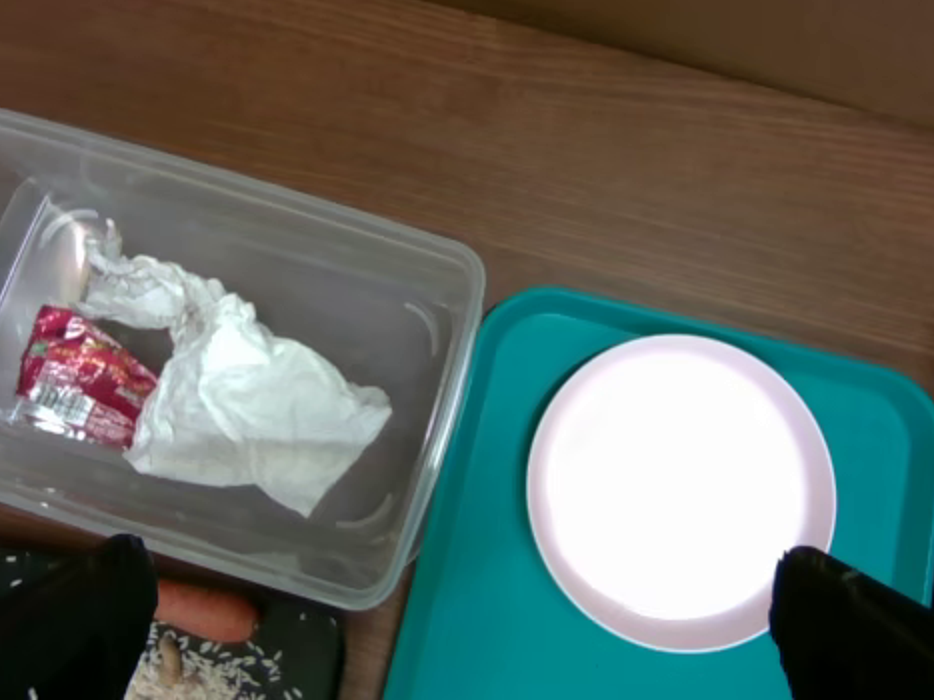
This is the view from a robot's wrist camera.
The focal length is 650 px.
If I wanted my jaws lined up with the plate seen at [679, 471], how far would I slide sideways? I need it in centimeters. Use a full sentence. To line the gripper up with the plate seen at [679, 471], it needs to move 13.3 cm to the right.
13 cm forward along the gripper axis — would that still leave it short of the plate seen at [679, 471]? Yes.
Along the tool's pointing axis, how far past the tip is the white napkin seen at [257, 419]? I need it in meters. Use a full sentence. Looking down the gripper's axis, the fingertips are behind the white napkin seen at [257, 419] by 0.247 m.
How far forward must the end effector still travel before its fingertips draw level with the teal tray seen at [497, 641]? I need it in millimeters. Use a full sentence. For the fingertips to be even with the teal tray seen at [497, 641], the arm must advance 202 mm.
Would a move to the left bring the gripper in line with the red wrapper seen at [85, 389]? Yes.
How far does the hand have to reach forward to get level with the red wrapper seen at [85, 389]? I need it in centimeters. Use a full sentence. The fingertips would draw level with the red wrapper seen at [85, 389] after a forward move of 25.8 cm.
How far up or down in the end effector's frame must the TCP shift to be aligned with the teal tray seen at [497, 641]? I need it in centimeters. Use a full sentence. In the tool frame, the vertical correction needed to align with the teal tray seen at [497, 641] is 26.4 cm down.
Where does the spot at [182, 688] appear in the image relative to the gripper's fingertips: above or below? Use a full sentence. The spot at [182, 688] appears below the gripper's fingertips in the image.
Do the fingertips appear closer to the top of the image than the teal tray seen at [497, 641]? Yes.
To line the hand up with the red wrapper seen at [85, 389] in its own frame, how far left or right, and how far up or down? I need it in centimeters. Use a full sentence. To line the gripper up with the red wrapper seen at [85, 389] in its own frame, it should move 22.4 cm to the left and 12.0 cm down.
